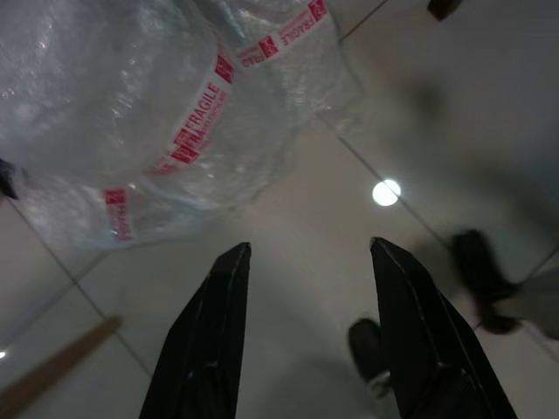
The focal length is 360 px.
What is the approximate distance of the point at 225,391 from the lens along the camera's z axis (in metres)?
0.076

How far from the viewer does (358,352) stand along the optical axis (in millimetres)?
654

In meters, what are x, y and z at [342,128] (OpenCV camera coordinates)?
(0.110, -0.158, 0.685)

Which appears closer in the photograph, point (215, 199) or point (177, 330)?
point (177, 330)

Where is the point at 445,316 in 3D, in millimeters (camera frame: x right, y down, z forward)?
(35, 22, 78)

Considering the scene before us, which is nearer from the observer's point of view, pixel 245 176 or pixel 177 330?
pixel 177 330

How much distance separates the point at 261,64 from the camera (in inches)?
24.20

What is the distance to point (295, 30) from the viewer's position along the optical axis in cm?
62.4

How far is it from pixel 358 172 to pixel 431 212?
0.501 ft

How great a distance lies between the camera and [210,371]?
0.229 feet

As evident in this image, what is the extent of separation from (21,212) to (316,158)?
0.630 m

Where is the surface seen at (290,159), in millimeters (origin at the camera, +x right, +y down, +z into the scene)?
(12, -100, 686)

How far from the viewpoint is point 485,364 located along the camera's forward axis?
0.228 ft

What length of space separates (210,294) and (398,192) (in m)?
0.637

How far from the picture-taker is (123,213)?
66.0cm

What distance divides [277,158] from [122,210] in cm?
29.5

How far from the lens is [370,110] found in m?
0.681

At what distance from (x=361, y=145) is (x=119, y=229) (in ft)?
1.619

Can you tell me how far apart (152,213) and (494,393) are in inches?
25.25

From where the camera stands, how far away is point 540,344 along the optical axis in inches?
25.49
